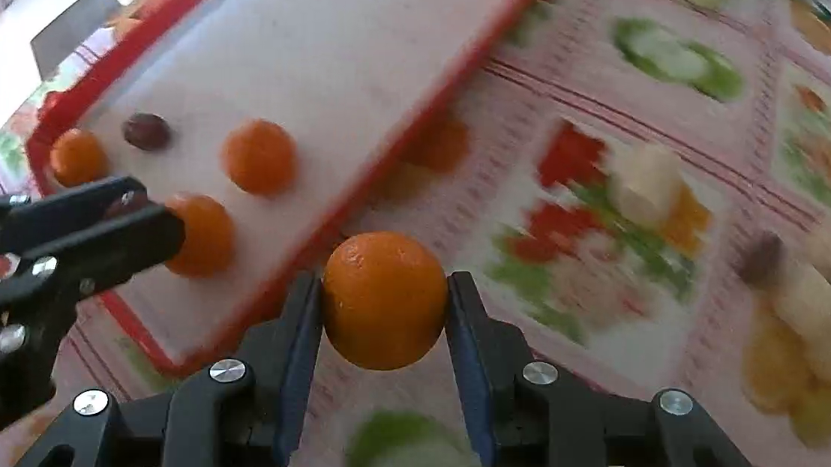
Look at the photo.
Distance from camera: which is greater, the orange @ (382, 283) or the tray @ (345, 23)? The tray.
